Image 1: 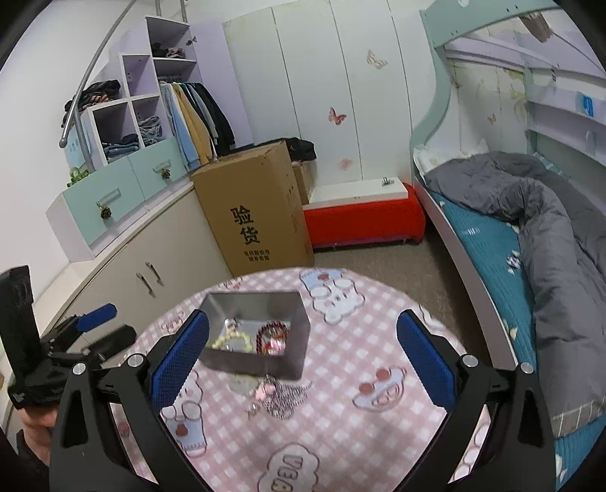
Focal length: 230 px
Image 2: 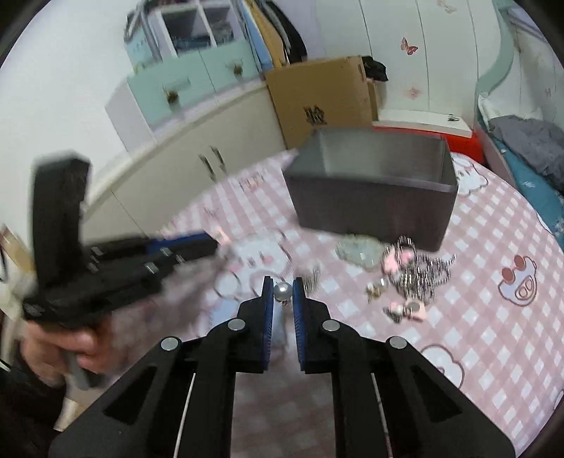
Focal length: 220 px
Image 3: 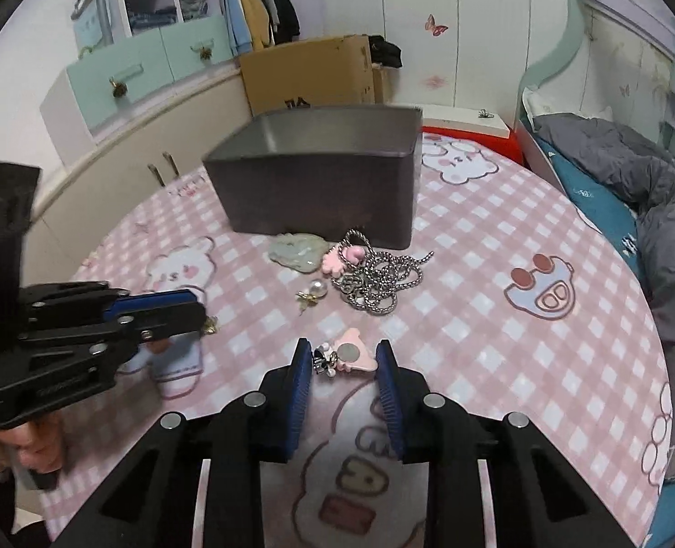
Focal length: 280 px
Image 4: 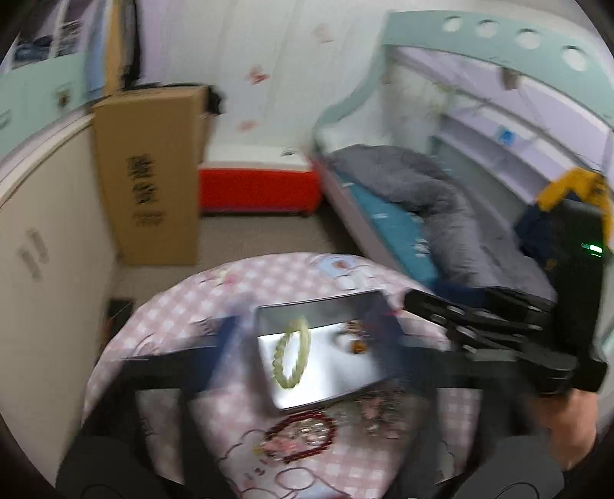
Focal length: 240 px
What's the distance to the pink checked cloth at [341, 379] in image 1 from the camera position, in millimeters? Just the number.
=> 239
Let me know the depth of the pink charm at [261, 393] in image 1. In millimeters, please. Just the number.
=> 235
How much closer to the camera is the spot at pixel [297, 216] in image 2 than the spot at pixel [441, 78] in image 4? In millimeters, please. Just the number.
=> 1222
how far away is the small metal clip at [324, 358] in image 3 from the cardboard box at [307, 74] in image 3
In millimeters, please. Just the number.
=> 1010
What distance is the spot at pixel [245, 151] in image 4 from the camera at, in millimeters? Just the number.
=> 1416
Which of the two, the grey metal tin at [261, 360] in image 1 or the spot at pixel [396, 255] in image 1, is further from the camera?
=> spot at pixel [396, 255] in image 1
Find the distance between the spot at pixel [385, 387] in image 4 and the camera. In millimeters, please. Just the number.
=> 221
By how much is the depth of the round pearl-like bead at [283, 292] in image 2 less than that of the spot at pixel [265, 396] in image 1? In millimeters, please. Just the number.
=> 102
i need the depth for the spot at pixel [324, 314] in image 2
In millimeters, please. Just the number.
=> 85
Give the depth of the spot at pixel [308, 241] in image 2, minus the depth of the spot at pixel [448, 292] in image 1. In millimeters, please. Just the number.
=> -892
